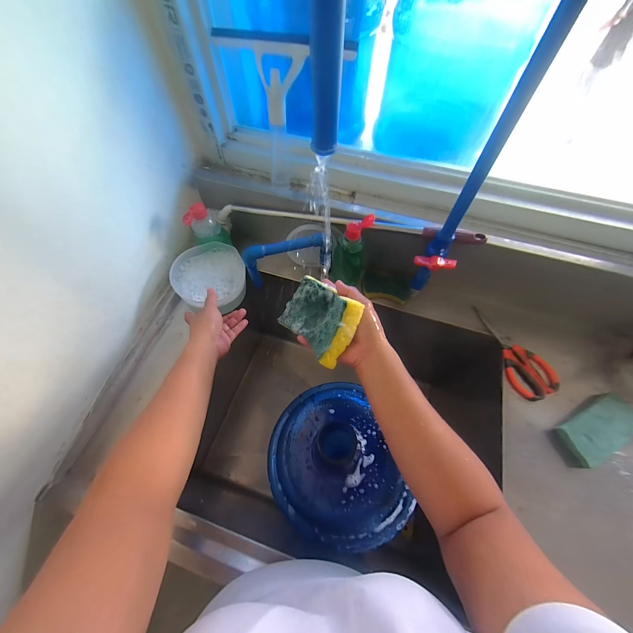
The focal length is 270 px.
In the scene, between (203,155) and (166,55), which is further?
(203,155)

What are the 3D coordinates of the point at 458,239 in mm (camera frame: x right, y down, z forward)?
(254, -138, 482)

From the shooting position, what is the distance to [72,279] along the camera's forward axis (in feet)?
1.31

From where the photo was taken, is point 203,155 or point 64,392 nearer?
point 64,392

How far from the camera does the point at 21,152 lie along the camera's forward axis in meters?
0.31

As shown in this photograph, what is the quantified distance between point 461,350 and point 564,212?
0.38m

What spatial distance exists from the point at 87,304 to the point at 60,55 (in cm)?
32.1

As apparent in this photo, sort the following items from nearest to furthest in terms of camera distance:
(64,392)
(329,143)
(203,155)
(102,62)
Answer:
(329,143) < (102,62) < (64,392) < (203,155)

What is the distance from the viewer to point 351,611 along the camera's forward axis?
210 mm

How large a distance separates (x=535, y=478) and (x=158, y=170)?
2.787 ft

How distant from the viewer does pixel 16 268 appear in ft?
1.08

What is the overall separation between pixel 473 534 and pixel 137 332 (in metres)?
0.61

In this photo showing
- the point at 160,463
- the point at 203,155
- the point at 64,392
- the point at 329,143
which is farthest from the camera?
the point at 203,155

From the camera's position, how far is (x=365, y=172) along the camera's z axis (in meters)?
0.55

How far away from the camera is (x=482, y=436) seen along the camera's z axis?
2.259 feet

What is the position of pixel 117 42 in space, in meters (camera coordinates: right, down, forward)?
(-0.283, -0.390, 0.384)

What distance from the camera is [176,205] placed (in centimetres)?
57.2

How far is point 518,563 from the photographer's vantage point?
222 mm

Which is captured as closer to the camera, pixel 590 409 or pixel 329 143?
pixel 329 143

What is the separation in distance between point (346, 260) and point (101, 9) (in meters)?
0.49

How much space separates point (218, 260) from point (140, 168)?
0.664ft

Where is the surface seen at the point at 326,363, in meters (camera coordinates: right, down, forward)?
(0.014, 0.064, 0.369)

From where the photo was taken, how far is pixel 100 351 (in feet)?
1.54
